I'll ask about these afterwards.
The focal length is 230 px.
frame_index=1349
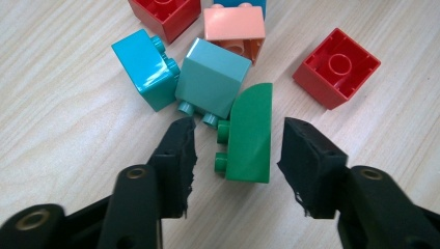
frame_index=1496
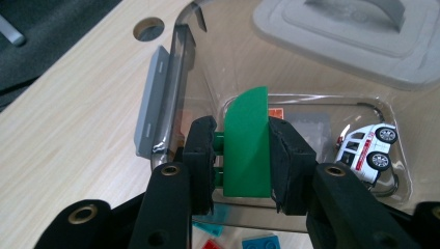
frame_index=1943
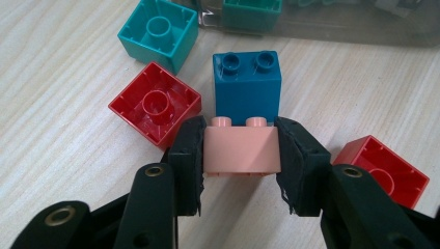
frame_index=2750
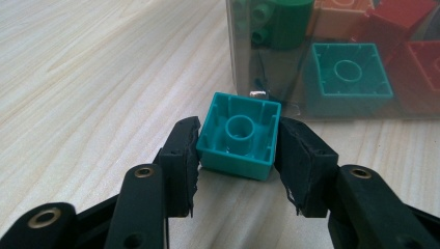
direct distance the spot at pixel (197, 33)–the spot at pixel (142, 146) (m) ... 0.099
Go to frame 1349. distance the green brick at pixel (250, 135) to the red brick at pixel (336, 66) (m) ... 0.069
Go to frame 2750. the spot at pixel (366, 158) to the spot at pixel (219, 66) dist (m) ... 0.101
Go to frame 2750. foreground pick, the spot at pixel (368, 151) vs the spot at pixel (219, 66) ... spot at pixel (368, 151)
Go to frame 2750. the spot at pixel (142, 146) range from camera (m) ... 0.123
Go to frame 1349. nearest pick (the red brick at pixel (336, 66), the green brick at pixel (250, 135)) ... green brick
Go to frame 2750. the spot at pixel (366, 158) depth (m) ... 0.112
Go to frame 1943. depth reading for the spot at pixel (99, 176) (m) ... 0.119
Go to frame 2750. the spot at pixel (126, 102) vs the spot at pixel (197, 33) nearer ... spot at pixel (126, 102)
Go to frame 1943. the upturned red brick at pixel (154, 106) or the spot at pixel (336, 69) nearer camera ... upturned red brick at pixel (154, 106)
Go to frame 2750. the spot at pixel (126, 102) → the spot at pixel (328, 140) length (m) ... 0.119
